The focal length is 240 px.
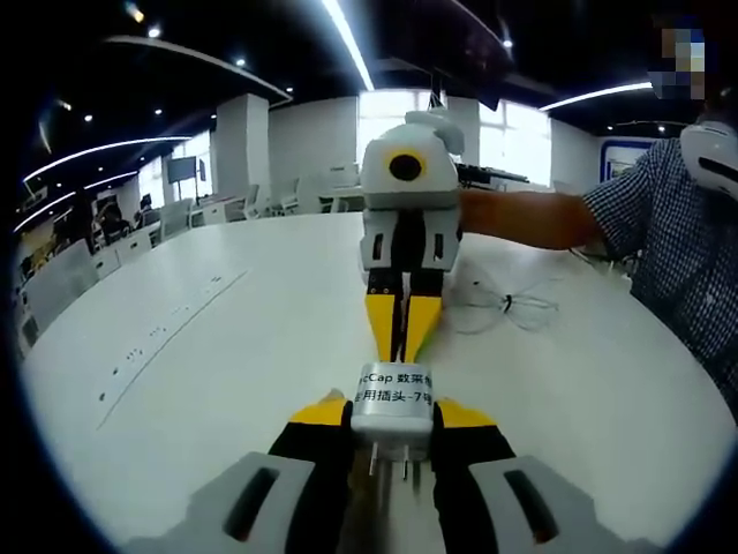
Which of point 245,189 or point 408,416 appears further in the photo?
point 245,189

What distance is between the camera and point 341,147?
394.9 centimetres

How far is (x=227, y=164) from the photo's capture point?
9.958ft

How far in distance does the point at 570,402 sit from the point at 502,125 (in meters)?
4.813

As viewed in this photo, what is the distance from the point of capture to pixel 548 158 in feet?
11.214

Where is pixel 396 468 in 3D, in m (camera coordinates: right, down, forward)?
(0.005, 0.088, 0.093)

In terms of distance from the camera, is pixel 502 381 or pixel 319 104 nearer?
pixel 502 381

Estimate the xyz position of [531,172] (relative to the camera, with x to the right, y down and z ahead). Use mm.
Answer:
(2735, -2079, 3622)

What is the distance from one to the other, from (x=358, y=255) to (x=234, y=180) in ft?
13.244

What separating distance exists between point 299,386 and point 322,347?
0.132ft

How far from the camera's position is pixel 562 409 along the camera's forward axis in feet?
0.358

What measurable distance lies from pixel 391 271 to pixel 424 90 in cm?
477.1

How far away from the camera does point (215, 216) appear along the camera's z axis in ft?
7.526

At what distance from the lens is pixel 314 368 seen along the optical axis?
0.157 meters

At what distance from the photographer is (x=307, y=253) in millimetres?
376

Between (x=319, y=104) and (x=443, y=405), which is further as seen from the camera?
(x=319, y=104)

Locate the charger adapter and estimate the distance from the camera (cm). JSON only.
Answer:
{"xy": [394, 406], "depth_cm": 8.5}

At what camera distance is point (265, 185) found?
3.633m

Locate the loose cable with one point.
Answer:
[507,304]
